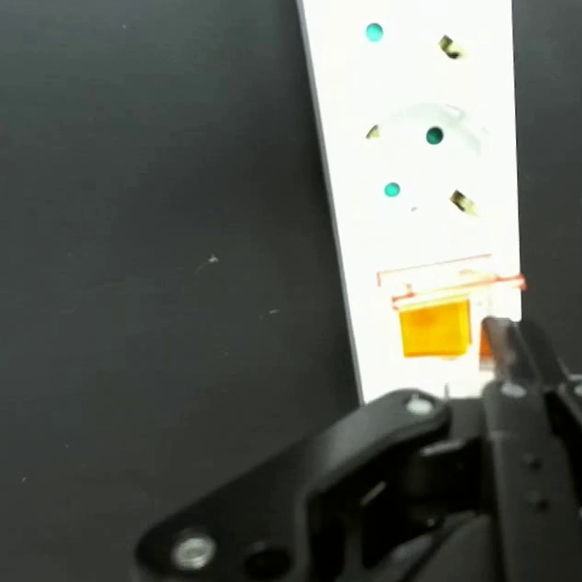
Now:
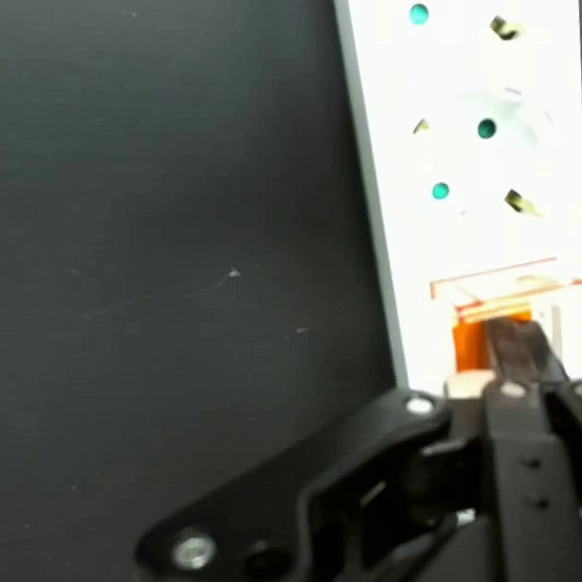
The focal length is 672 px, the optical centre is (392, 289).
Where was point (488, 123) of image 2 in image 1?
[436, 130]
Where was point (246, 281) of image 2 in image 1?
[221, 267]
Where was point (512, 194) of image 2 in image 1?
[457, 195]
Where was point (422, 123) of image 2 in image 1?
[375, 129]
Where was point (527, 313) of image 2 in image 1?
[467, 304]
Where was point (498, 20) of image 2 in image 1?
[446, 39]
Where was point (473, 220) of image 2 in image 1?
[421, 216]
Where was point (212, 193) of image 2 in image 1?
[190, 187]
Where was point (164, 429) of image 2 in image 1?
[145, 397]
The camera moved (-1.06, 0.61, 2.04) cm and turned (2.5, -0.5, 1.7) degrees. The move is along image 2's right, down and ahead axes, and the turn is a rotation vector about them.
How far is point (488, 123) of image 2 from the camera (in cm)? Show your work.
In image 1: (436, 130)
Lens distortion: small
With the camera's turn undone = (436, 130) rotated by (-2.5, 0.5, -1.7) degrees = (437, 159)
Disparity in x = 437 − 488 = -51 px
Pixels from centre = 437 − 392 = 45 px
Depth = (focal length × move right − pixels from centre × move ahead) ÷ disparity = (672 × (-1.06) − 45 × 2.04) ÷ (-51) = (-712.32 − 91.8) ÷ (-51) = -804.12 ÷ (-51) = 15.8 cm
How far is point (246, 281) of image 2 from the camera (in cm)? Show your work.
In image 1: (221, 267)
Lens distortion: small
With the camera's turn undone = (221, 267) rotated by (-2.5, 0.5, -1.7) degrees = (227, 301)
Disparity in y = 301 − 281 = 20 px
Pixels from centre = 301 − 289 = 12 px
Depth = (focal length × move down − pixels from centre × move ahead) ÷ disparity = (672 × 0.61 − 12 × 2.04) ÷ 20 = (409.92 − 24.48) ÷ 20 = 385.44 ÷ 20 = 19.3 cm
